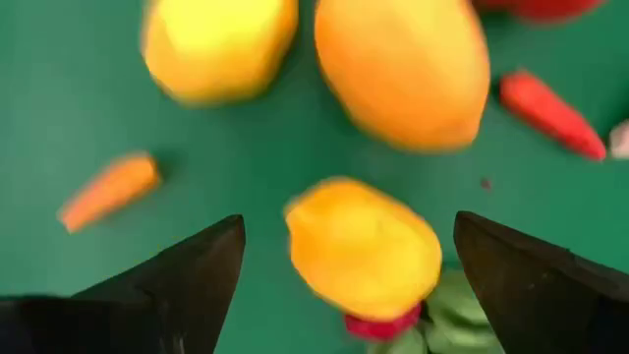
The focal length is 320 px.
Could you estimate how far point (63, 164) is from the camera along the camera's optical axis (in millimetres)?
164

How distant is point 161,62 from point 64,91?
82 millimetres

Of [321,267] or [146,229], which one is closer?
[321,267]

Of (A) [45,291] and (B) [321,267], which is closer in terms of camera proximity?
(B) [321,267]

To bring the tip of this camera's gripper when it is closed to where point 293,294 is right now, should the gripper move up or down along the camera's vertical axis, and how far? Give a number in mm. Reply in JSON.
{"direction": "down", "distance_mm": 49}

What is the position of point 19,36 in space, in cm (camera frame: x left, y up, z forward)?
(14.1, 6.6, 15.2)

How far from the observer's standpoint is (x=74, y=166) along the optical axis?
0.164 meters

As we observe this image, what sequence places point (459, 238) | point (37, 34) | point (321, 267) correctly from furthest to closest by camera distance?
1. point (37, 34)
2. point (321, 267)
3. point (459, 238)

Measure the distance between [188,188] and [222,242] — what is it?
90mm

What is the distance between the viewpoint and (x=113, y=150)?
0.162 meters

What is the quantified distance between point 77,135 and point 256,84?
103mm

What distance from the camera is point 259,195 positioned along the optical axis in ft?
0.553

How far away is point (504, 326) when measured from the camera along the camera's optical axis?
82mm

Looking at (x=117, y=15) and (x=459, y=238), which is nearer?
(x=459, y=238)

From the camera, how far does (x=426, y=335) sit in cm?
16.4

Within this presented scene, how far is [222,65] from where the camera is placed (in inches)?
4.50

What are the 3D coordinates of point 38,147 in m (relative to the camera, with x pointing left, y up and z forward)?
(0.141, 0.015, 0.162)

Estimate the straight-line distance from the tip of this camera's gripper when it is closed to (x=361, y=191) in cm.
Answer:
2.9

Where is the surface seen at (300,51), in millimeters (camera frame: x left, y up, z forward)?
(6, 60, 153)

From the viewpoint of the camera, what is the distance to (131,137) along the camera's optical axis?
16.1 cm

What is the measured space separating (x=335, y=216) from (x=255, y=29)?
74 millimetres

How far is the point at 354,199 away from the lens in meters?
0.129

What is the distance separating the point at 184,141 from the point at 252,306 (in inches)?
3.90

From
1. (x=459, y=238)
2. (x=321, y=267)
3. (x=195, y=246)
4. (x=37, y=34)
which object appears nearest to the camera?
(x=195, y=246)

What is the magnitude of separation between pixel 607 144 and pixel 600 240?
53mm

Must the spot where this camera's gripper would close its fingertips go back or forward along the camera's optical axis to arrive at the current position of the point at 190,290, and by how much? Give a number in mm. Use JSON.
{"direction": "back", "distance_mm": 38}

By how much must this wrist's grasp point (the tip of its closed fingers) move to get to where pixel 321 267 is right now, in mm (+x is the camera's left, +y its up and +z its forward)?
(7, -19, 18)
